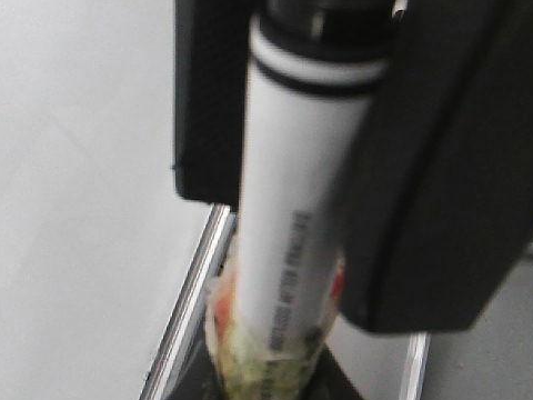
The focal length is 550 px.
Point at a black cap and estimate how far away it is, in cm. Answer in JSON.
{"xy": [343, 13], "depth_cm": 5.1}
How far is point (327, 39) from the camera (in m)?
0.051
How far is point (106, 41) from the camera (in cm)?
24.9
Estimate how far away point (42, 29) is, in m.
0.222
